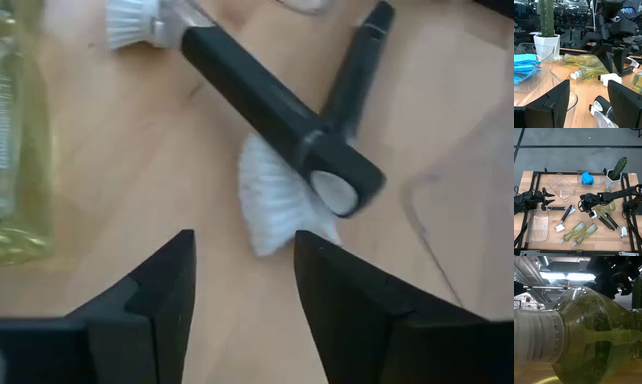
The in-plane displacement between the gripper axis and the brushes at (277,101) amounts to 31 mm to the right and 34 mm up.
The forward offset of the brushes at (277,101) from the gripper's fingertips along the gripper's pointing direction is 119 mm.
